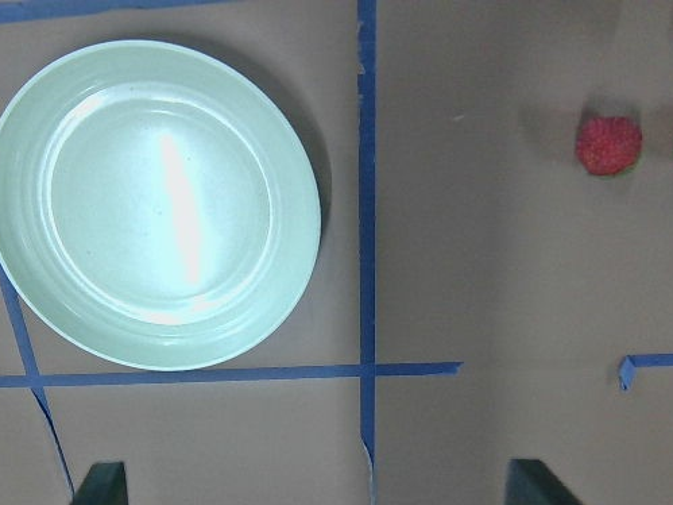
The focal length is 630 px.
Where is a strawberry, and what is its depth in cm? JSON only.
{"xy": [607, 141], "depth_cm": 32.8}
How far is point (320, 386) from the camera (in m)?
0.438
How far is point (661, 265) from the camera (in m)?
0.383
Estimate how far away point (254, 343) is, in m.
0.397
